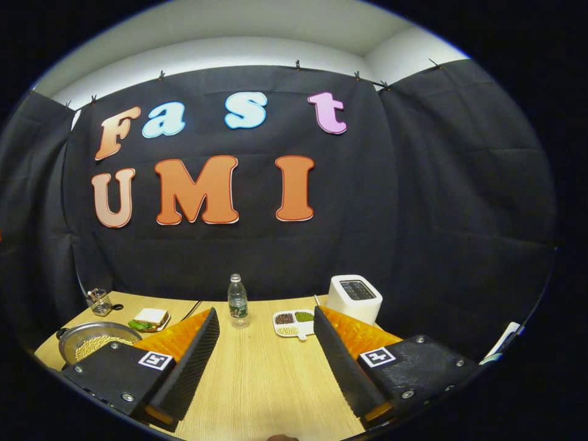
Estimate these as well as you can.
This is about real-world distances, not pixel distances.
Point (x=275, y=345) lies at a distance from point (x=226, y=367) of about 157 mm.
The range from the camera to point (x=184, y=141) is 599 mm.
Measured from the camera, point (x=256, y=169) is 695 mm away.
